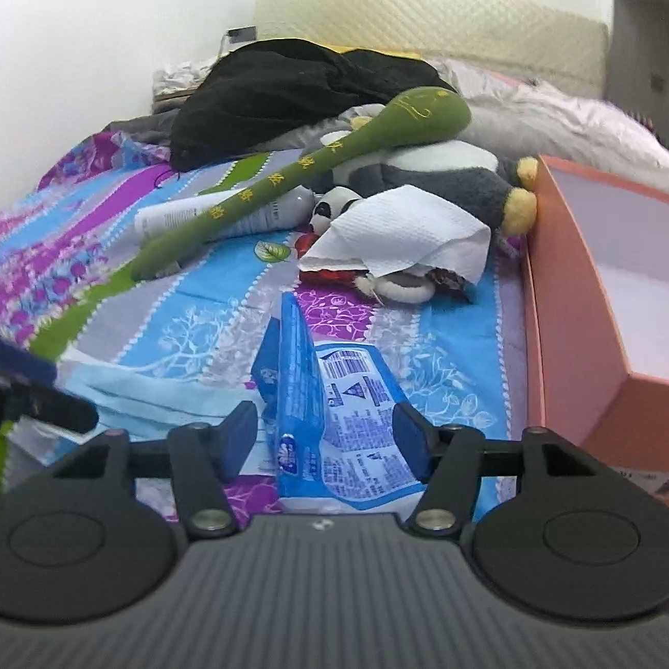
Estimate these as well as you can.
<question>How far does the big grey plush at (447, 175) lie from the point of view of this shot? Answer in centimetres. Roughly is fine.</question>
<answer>35 centimetres</answer>
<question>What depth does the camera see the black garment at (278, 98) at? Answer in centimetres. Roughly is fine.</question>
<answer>59 centimetres</answer>
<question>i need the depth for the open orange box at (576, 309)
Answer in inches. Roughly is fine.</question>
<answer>7 inches</answer>
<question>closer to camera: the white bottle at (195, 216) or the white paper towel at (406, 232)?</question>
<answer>the white paper towel</answer>
